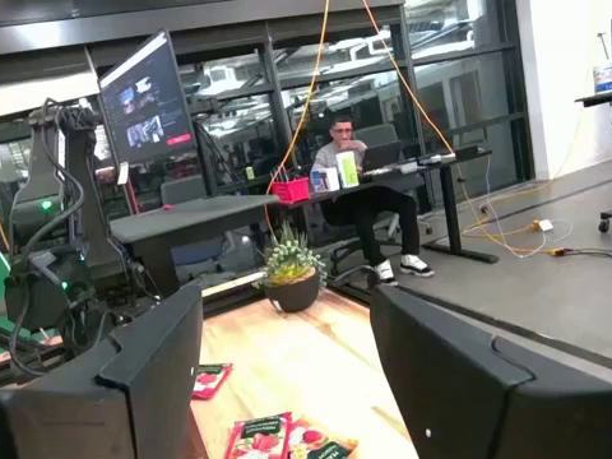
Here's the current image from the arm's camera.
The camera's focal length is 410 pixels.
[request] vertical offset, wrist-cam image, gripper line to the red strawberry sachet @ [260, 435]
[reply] 0.274 m down
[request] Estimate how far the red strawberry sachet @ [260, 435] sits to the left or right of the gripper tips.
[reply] 0.005 m to the left
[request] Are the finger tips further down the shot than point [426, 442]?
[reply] no
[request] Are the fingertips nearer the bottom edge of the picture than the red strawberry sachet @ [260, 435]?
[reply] no
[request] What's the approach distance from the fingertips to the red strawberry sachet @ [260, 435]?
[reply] 0.211 m
